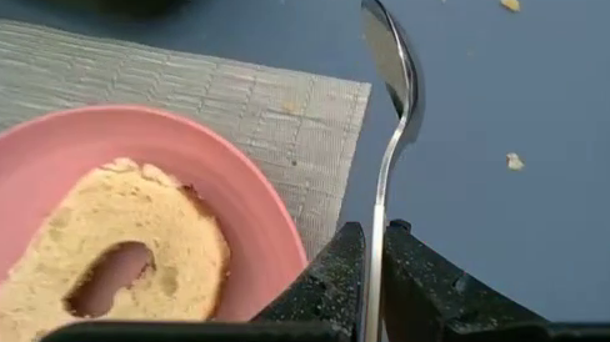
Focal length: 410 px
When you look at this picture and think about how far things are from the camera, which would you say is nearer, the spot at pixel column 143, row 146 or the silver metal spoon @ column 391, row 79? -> the silver metal spoon @ column 391, row 79
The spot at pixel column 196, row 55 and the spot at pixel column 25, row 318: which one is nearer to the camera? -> the spot at pixel column 25, row 318
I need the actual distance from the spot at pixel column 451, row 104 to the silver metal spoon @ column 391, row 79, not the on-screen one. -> roughly 8.4cm
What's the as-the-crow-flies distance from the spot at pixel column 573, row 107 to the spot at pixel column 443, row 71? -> roughly 6.7cm
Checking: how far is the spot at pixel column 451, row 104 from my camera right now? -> roughly 20.2cm
